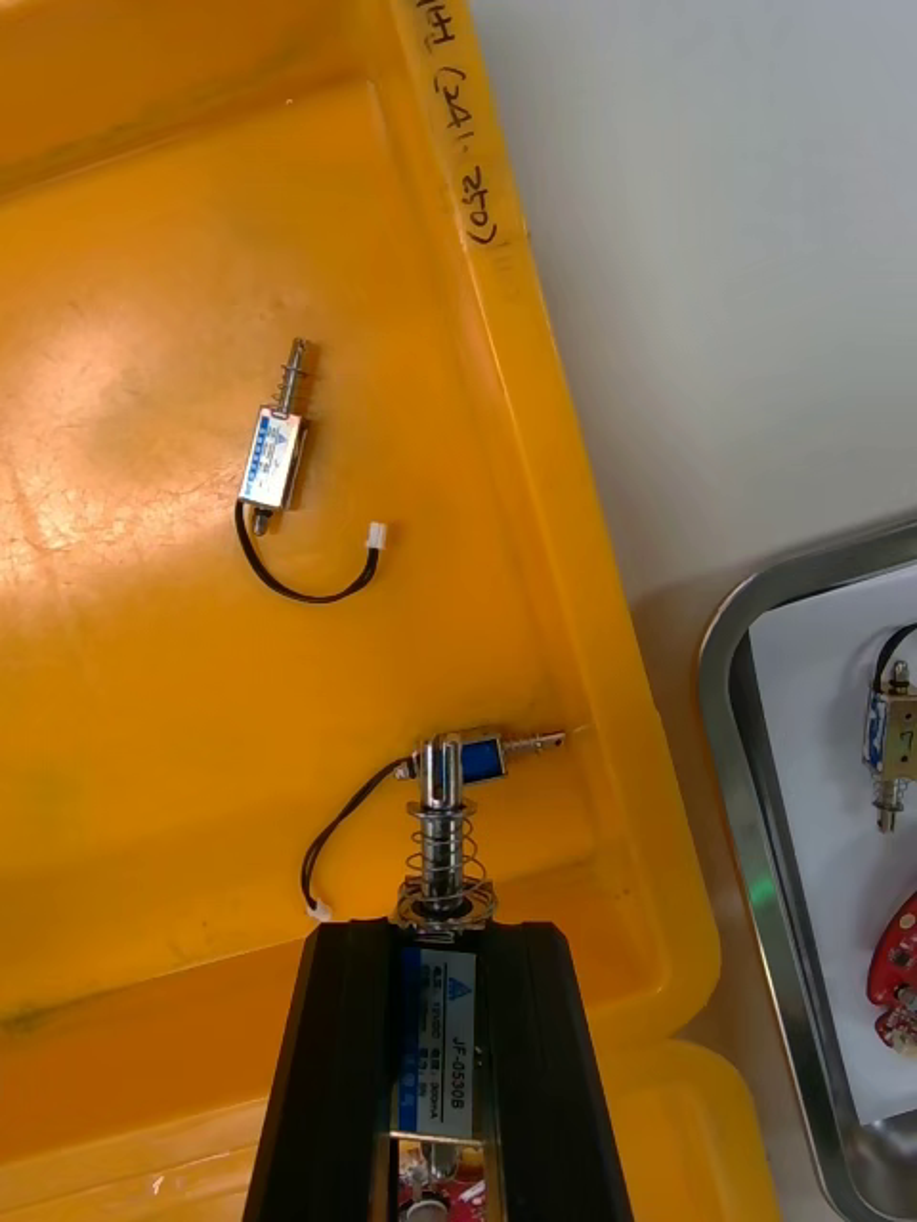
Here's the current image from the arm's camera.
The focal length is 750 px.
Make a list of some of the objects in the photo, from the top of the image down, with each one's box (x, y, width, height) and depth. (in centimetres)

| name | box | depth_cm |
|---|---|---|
| yellow plastic bin | [0, 0, 776, 1222] | 23.0 |
| metal tray | [699, 521, 218, 701] | 27.3 |
| white paper sheet | [751, 567, 166, 556] | 25.5 |

